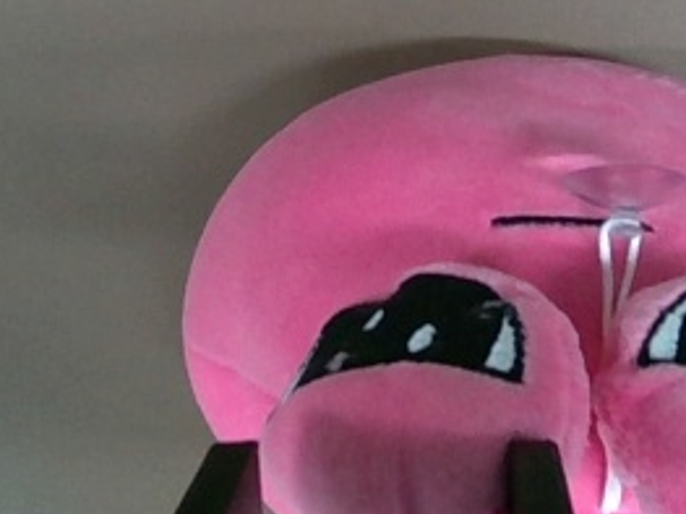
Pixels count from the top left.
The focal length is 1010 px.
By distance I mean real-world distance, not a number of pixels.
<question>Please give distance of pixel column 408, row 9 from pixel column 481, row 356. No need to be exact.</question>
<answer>15 cm</answer>
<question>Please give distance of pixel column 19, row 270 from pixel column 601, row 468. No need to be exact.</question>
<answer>24 cm</answer>
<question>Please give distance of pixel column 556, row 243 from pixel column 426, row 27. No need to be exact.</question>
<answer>11 cm</answer>
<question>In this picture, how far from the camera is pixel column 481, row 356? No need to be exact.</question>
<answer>19 cm</answer>
